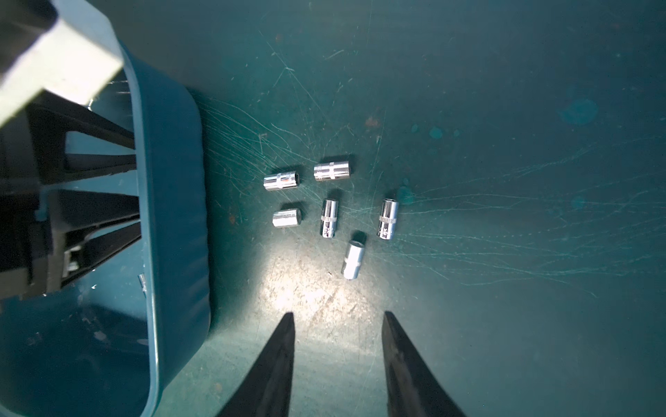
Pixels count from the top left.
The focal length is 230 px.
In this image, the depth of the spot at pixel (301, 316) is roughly 0.193 metres.
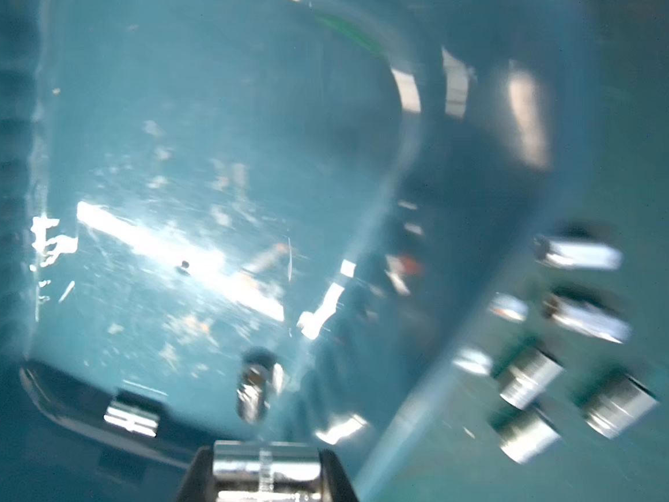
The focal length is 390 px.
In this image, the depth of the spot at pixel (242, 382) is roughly 0.184 metres.
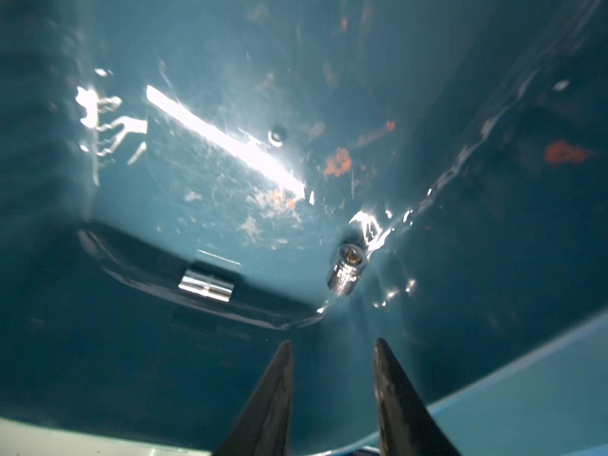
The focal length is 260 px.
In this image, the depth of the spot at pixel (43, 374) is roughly 0.113 metres.
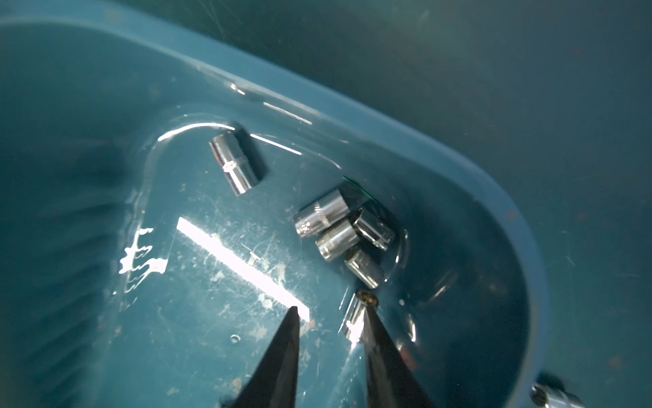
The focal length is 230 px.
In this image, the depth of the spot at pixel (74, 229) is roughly 0.095 metres.
